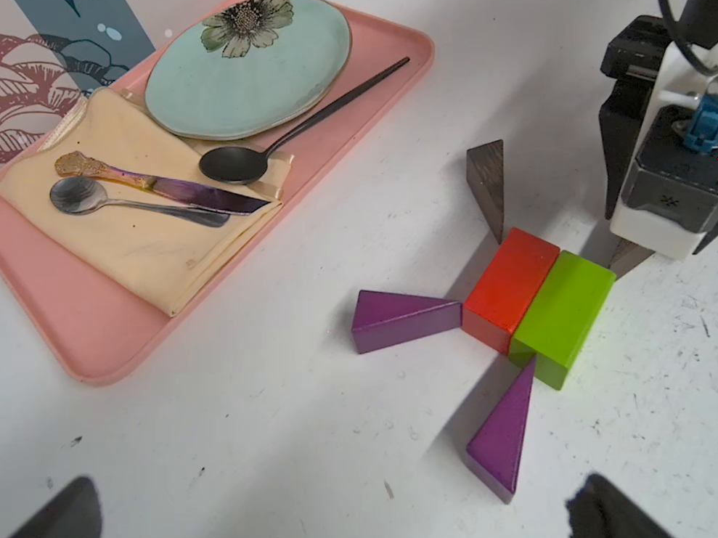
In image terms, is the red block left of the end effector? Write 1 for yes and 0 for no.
0
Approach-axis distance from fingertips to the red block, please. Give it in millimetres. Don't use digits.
One hundred fifty-three millimetres
